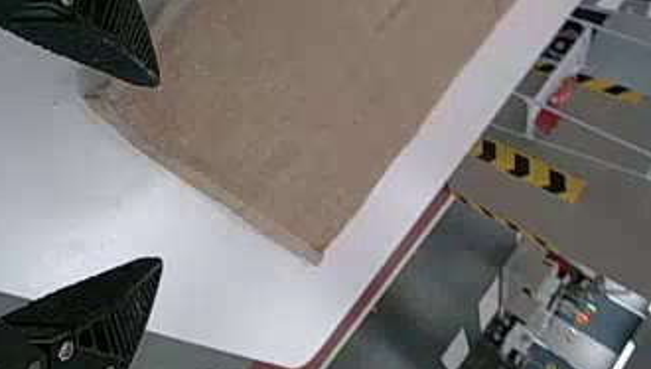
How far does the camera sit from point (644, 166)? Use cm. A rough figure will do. It's about 205 centimeters away.
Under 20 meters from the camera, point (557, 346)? Yes.
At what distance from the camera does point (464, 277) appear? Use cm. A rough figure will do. Point (464, 277) sits about 482 centimeters away.
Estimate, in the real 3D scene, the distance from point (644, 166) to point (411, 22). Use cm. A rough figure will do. I'd say 218 centimeters.
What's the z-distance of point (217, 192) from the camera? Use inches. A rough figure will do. Point (217, 192) sits about 13 inches away.
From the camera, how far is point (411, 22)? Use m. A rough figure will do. Around 0.42 meters.
